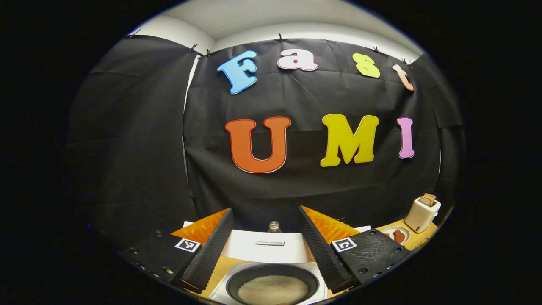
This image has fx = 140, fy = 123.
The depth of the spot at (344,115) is 540 mm.
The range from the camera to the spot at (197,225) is 98 mm.
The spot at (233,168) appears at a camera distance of 630 mm.
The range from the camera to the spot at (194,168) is 641 mm.
